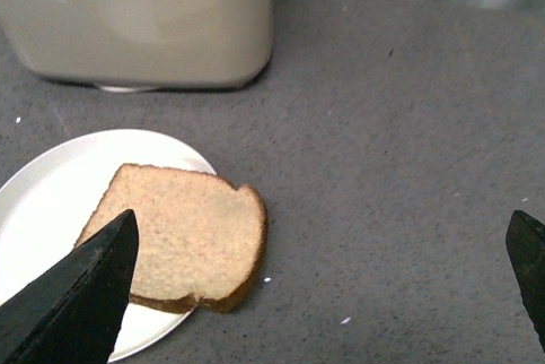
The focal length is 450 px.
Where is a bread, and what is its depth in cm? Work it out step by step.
Pixel: (181, 235)
Endpoints: (155, 307), (189, 170)
Size in pixels = √((189 − 155)² + (307 − 170)²) = 141 px
Actual size ≈ 10.4 cm
Distance from the camera = focal length × actual size / size in pixels = 450 × 10.4 / 141 = 33.2 cm
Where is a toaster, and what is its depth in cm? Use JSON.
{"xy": [120, 3], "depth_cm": 36.0}
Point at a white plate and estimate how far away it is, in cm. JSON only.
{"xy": [29, 219], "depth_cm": 34.8}
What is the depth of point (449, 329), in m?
0.308
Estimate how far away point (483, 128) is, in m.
0.433
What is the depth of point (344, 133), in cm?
42.0
